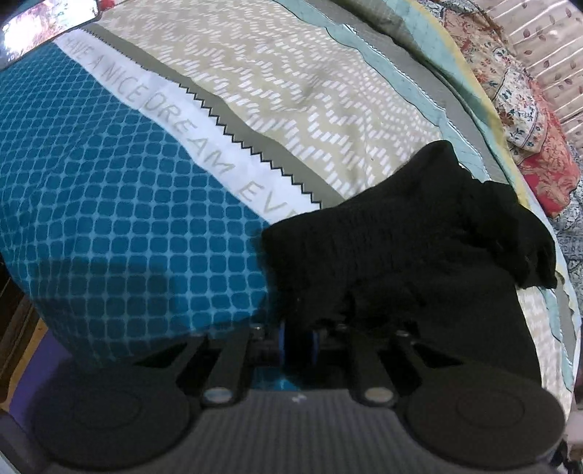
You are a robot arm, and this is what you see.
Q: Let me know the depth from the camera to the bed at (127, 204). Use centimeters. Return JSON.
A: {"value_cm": 13.5}
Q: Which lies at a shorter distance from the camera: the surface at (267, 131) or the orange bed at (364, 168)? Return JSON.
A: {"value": null}
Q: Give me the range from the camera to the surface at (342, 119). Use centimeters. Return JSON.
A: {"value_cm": 23.3}
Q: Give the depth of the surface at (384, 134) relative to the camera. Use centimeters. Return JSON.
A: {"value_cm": 25.9}
